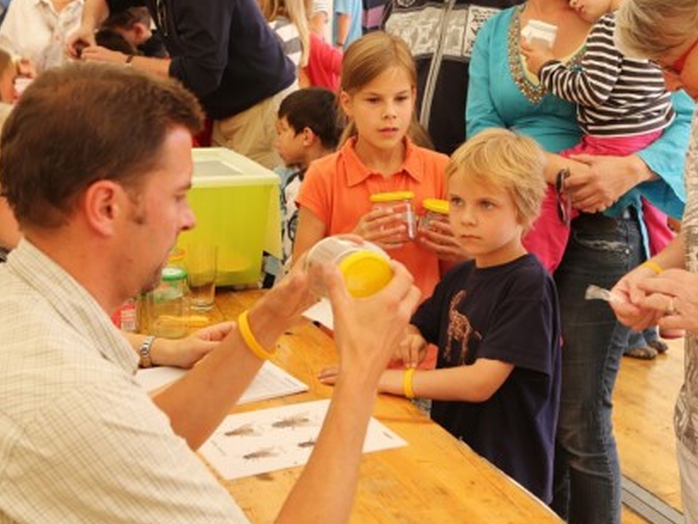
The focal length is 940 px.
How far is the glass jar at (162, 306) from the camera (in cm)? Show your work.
Endpoints: (167, 266), (167, 337)
Real size ~ 19.0 cm
Size in the image = 337 - 266 = 71 px
Distance = focal length * real size / size in the image = 940 * 19.0 / 71 = 251.5 cm
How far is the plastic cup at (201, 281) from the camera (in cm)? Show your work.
Endpoints: (203, 243), (200, 311)
Real size ~ 19.8 cm
Size in the image = sqrt((203 - 200)**2 + (311 - 243)**2) = 68 px
Distance = focal length * real size / size in the image = 940 * 19.8 / 68 = 273.7 cm
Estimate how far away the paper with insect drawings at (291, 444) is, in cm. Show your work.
Endpoints: (201, 456), (380, 421)
Real size ~ 34.2 cm
Size in the image = sqrt((380 - 201)**2 + (456 - 421)**2) = 182 px
Distance = focal length * real size / size in the image = 940 * 34.2 / 182 = 176.6 cm
